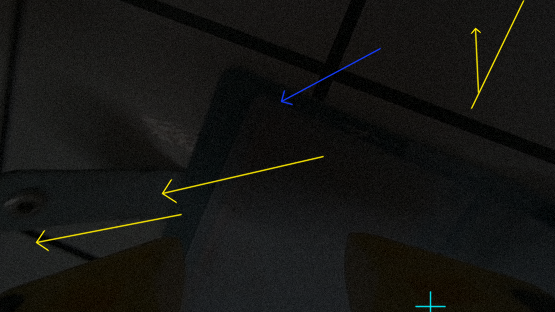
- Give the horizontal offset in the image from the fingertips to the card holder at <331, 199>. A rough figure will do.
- right: 2 cm
